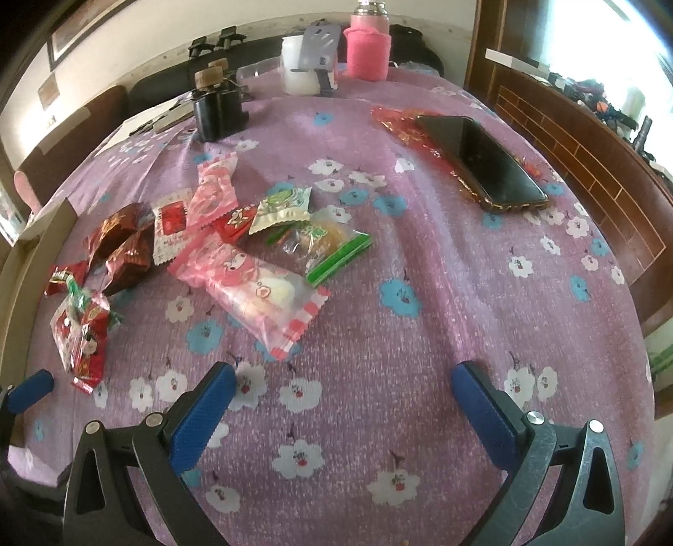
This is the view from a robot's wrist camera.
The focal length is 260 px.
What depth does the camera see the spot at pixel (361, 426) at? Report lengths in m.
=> around 0.096 m
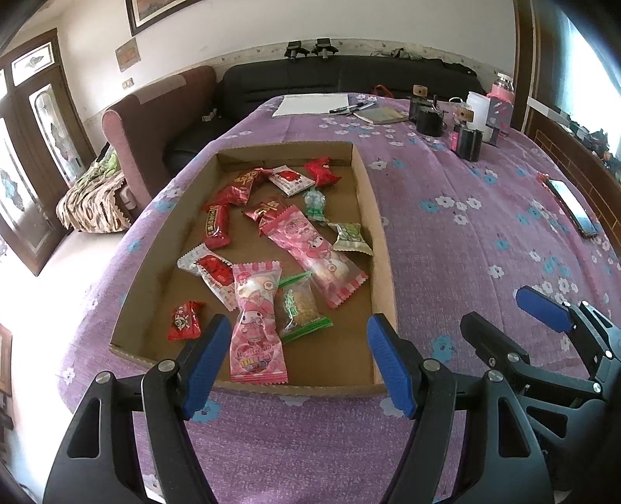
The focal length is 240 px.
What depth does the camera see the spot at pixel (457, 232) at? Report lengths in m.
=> around 0.227 m
